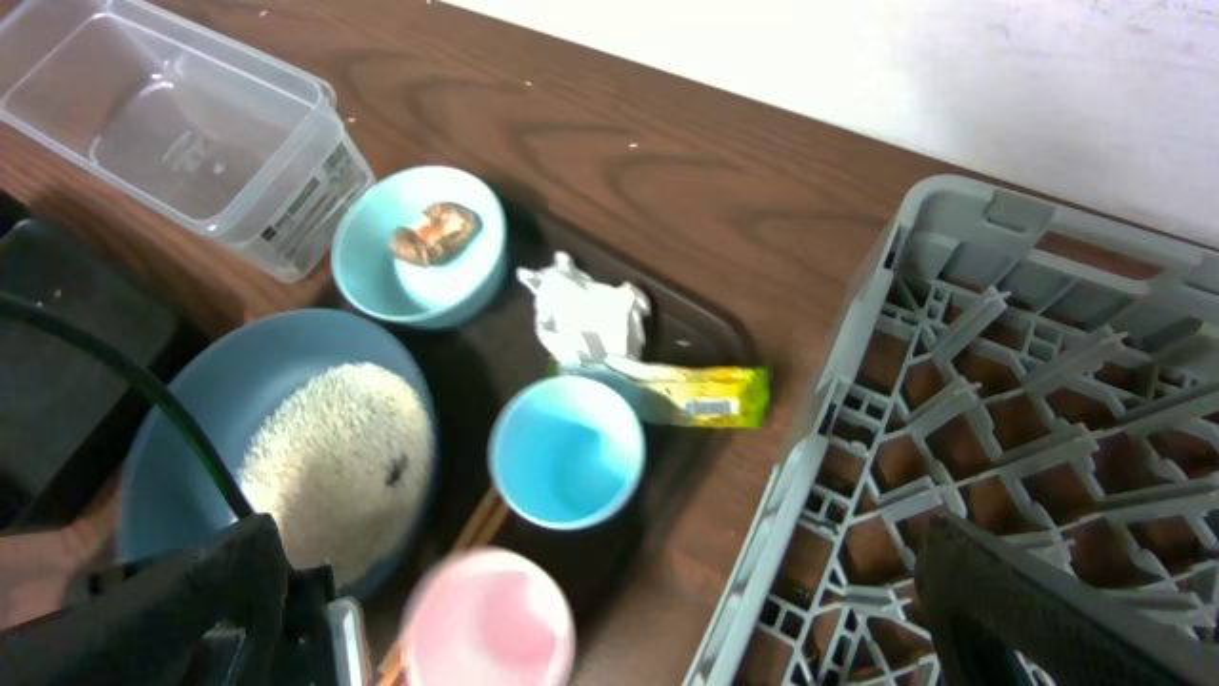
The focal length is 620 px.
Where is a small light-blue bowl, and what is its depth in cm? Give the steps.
Position in the image: (416, 296)
Edges: (332, 247), (503, 247)
Span in the image = 503 - 332 = 171 px
True span: about 12.4 cm
Distance = focal length * true span / span in the image = 620 * 12.4 / 171 = 45.0 cm
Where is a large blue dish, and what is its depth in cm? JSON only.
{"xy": [259, 363], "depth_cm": 42.1}
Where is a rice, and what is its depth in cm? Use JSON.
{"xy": [336, 469], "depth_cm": 41.3}
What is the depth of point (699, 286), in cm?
43.3
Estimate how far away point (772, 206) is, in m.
0.451
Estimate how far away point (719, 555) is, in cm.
36.4
